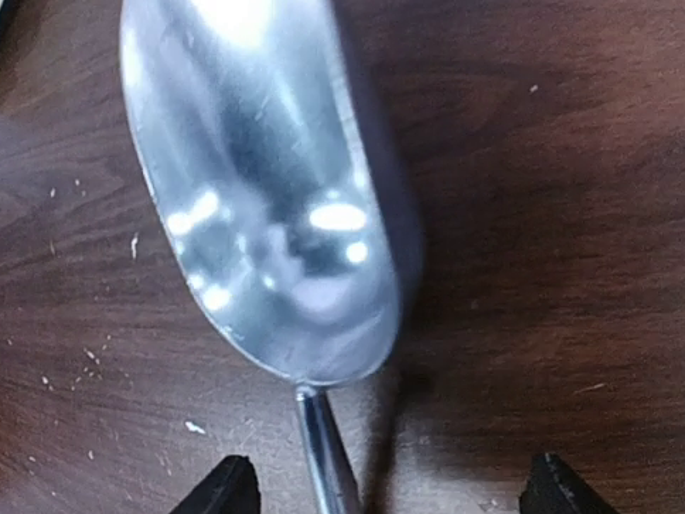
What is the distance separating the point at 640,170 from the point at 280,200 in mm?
82

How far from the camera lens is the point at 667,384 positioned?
0.094 m

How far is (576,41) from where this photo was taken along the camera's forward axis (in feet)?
0.332

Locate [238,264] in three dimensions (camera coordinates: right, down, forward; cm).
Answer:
(-2.1, 0.2, 9.4)

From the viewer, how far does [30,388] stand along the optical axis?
20.9cm

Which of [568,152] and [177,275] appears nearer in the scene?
[568,152]

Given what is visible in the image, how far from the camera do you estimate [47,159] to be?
19.6cm

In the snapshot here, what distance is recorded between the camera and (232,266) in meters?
0.095

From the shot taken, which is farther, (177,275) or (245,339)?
(177,275)

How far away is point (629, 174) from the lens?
9.8 cm

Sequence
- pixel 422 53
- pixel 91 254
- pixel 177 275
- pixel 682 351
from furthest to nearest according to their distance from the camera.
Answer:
pixel 91 254 > pixel 177 275 > pixel 422 53 > pixel 682 351

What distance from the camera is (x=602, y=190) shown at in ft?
0.331

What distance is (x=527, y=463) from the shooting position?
0.360ft

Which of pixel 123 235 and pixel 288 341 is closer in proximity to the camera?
pixel 288 341

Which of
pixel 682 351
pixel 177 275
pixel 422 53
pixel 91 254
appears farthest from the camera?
pixel 91 254

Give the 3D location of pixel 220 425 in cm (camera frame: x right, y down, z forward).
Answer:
(-4.1, 5.6, 15.1)

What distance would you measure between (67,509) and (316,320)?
218mm

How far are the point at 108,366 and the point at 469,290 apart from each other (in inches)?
5.70

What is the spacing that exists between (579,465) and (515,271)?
0.175 feet

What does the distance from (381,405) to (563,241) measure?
64mm

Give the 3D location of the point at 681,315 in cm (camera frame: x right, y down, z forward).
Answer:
(7.9, 1.5, 9.3)

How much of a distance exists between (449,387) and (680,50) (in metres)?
0.104

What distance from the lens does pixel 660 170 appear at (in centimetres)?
9.4
